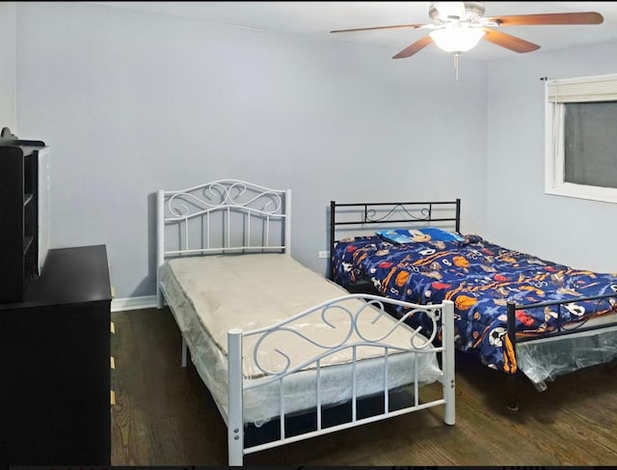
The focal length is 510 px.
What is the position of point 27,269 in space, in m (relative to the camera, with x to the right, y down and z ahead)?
(-0.99, 0.12, 1.79)

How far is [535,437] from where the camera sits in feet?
7.17

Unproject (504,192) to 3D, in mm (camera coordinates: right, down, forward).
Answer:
(1836, -397, 4730)

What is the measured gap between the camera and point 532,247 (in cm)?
451

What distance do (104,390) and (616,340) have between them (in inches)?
101

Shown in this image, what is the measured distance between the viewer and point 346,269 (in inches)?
157

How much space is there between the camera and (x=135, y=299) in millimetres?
3834

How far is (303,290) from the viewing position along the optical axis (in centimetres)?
295

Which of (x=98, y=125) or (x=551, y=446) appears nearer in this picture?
(x=551, y=446)

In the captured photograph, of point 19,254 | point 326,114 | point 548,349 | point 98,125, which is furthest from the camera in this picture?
point 326,114

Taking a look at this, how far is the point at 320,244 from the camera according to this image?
171 inches

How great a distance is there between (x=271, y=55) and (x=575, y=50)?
2.39 metres

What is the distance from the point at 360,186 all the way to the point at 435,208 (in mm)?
814

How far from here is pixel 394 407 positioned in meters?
2.45

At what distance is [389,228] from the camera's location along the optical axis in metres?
4.57

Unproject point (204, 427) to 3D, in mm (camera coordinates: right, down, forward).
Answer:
(-464, 860, 2266)

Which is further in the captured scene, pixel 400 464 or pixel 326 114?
pixel 326 114

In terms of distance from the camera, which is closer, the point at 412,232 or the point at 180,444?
the point at 180,444

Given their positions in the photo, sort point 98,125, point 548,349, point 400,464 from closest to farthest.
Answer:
point 400,464, point 548,349, point 98,125

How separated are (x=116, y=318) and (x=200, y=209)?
101 centimetres

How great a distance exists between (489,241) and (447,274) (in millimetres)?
1890

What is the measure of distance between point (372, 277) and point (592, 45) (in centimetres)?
245

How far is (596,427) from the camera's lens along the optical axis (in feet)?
7.45
